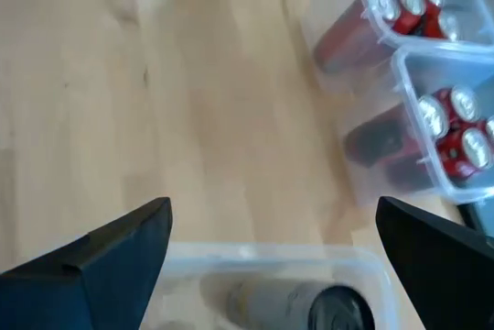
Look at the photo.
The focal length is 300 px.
Which side should I shove the red soda can at (465, 151) from, left or right, so it slides out of the frame across the closer side edge?
left
At a constant speed, which of the dark can at (272, 303) or the red soda can at (465, 151) would the camera reach later if heading straight for it?
the red soda can
To focus on the dark can at (272, 303) instead of the red soda can at (465, 151), should a photographer set the lens nearer or farther?
nearer
Suppose something hits the red soda can at (465, 151) on the side opposite the dark can at (272, 303). Does the red soda can at (465, 151) move left or right in the image?
left
